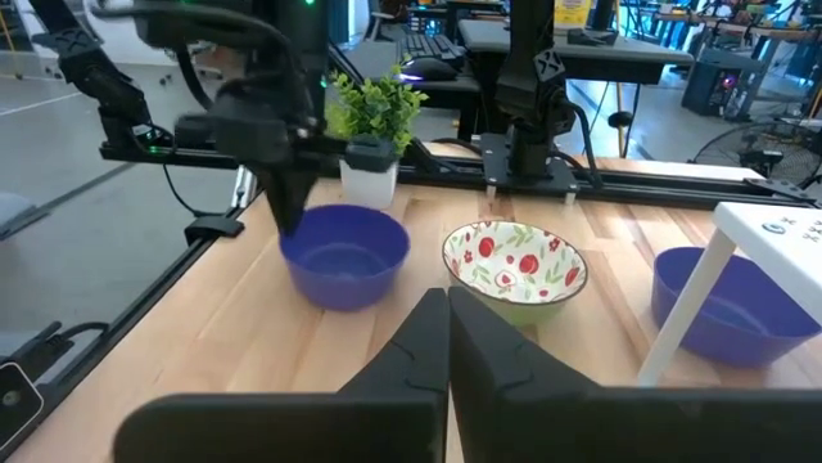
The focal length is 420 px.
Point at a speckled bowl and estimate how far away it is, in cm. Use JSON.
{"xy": [513, 263], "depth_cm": 39.9}
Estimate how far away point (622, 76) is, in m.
0.880
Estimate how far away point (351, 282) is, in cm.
34.6
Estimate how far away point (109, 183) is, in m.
2.313
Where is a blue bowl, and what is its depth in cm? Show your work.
Position in the image: (344, 255)
Opposite edges: (284, 257), (405, 257)
Size in pixels = 405 - 284 = 121 px
Physical size ≈ 11.6 cm
Depth = focal length × physical size / size in pixels = 420 × 11.6 / 121 = 40.3 cm
